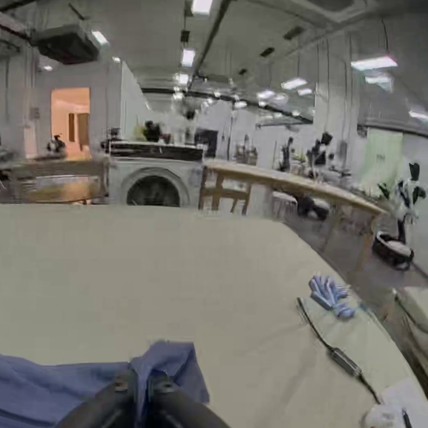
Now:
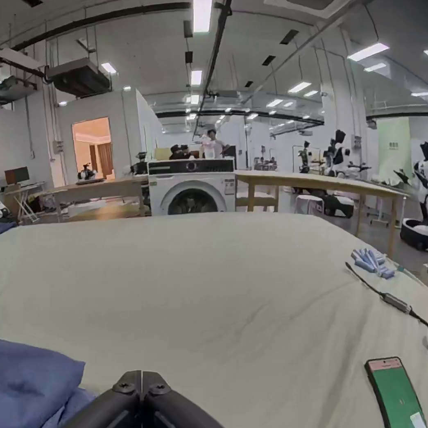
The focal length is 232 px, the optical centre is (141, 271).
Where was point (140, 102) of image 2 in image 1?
[126, 75]
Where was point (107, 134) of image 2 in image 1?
[87, 104]
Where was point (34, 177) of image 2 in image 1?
[5, 143]
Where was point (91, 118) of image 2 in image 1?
[73, 86]
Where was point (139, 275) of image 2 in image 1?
[54, 292]
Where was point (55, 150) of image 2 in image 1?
[30, 117]
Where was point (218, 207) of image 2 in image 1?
[180, 198]
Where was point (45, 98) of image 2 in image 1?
[27, 61]
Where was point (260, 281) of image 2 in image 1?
[186, 317]
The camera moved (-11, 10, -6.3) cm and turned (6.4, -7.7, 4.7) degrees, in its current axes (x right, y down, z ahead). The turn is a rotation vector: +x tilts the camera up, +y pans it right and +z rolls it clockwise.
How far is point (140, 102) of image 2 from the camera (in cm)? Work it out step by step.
In image 1: (126, 75)
Lens distortion: too large to triangulate
Depth ≈ 549.7 cm
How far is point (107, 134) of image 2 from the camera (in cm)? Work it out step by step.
In image 1: (87, 104)
Lens distortion: too large to triangulate
Depth ≈ 589.3 cm
